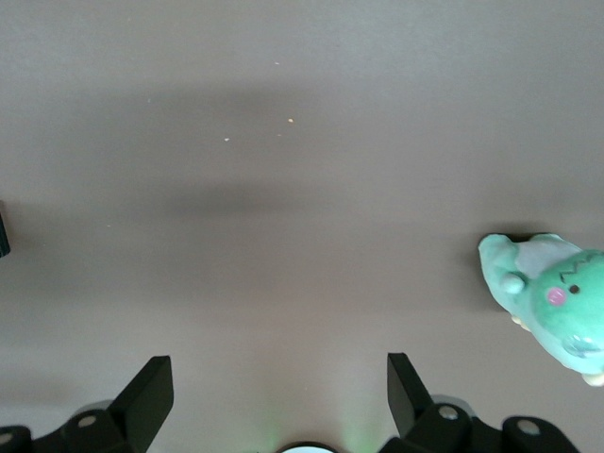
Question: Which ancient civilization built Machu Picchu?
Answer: The Inca

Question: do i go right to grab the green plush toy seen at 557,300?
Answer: yes

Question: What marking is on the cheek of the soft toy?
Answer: There is a round pink spot on its cheek.

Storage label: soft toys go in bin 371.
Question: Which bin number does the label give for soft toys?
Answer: The label says soft toys go in bin 371.

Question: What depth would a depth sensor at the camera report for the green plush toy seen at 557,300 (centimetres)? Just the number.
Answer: 34.3

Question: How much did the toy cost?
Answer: I can't tell the toy's price from the photo.

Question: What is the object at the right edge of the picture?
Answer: A plush toy

